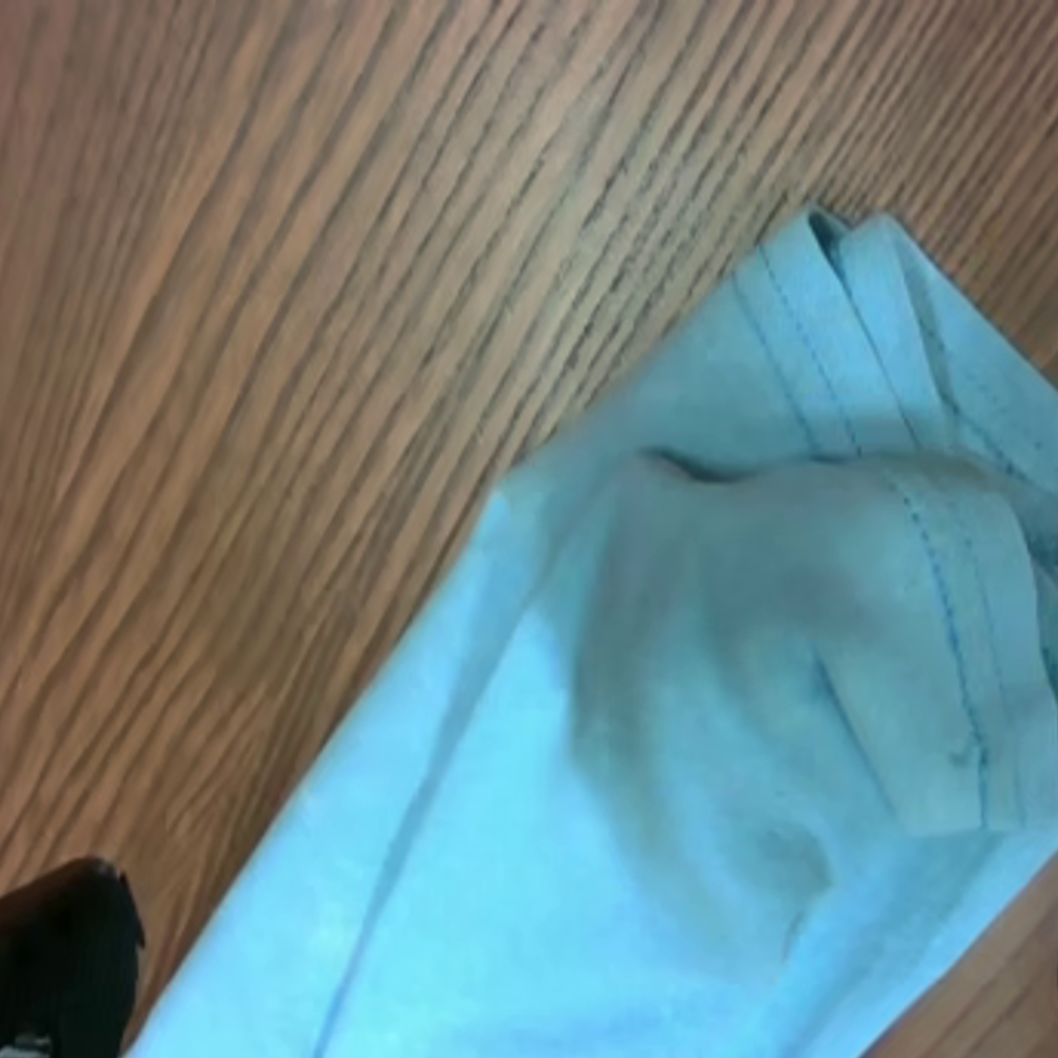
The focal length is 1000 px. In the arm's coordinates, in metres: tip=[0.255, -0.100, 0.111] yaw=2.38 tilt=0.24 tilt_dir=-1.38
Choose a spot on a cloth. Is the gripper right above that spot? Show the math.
Cloth: at (831, 619)
Going straight down, the gripper lands at: (697, 615)
Offset right in the picture ≈ 0.023 m
Offset up in the picture ≈ 0.005 m
Picture right, in the arm's axes = (cos(yaw), sin(yaw)) = (cos(2.38), sin(2.38)) = (-0.724, 0.690)
Picture up, in the arm's axes = (-sin(yaw), cos(yaw)) = (-0.690, -0.724)
Move = offset right * picture right + offset up * picture up = 0.023 * (-0.724, 0.690) + 0.005 * (-0.690, -0.724) = (-0.020, 0.012) m
Target = tip + move = (0.255, -0.100) + (-0.020, 0.012) = (0.235, -0.088) m
Distance to move = sqrt((-0.020)^2 + 0.012^2) = 0.023 m
Lined up (within 0.02 m)? 0.023 >= 0.02, so no
